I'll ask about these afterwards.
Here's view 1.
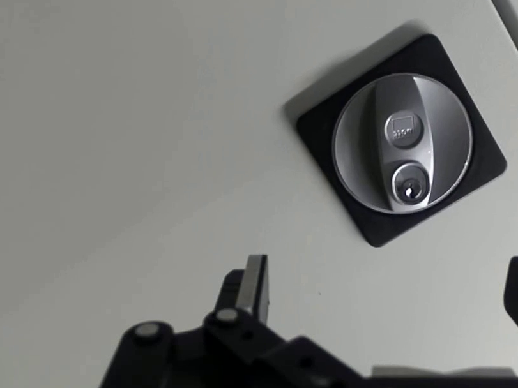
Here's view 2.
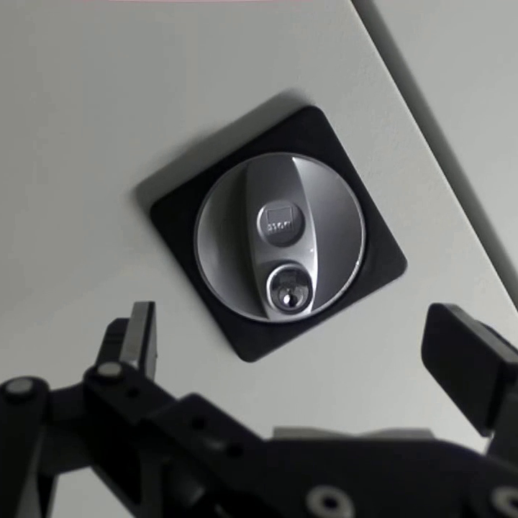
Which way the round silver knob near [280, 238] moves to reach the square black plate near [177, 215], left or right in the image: left.
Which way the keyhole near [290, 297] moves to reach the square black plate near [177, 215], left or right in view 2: left.
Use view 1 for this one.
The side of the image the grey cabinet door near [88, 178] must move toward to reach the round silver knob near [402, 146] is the right.
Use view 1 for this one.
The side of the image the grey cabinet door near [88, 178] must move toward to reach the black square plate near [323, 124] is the right.
